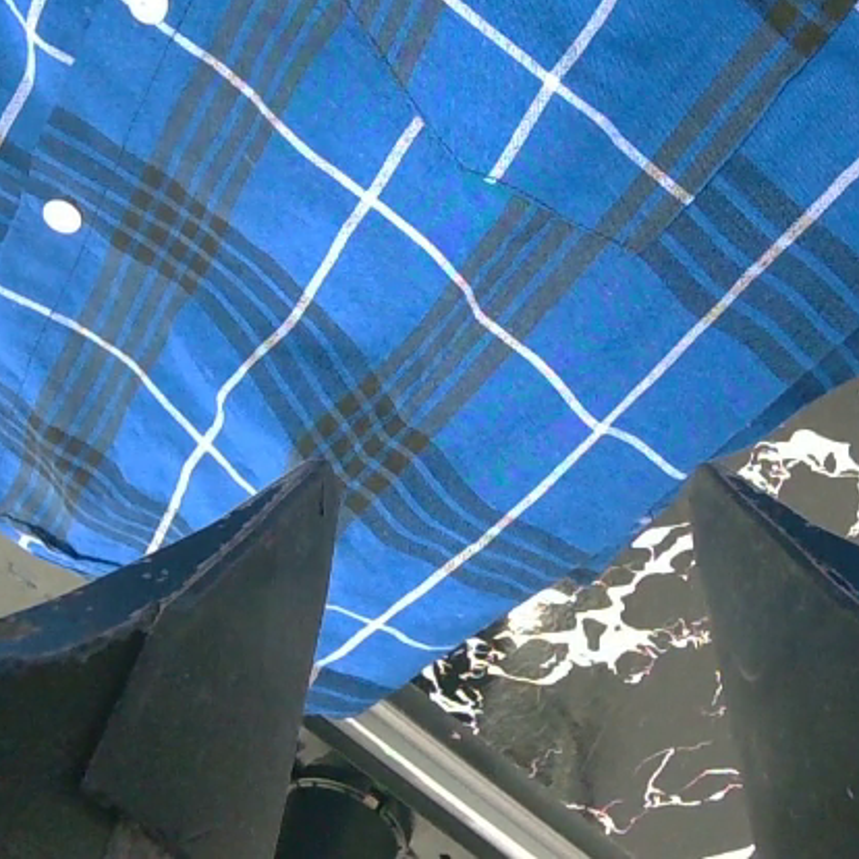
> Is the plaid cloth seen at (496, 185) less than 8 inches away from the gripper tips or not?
Yes
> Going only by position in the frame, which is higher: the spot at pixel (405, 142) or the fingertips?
The spot at pixel (405, 142)
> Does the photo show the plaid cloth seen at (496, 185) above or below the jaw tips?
Above
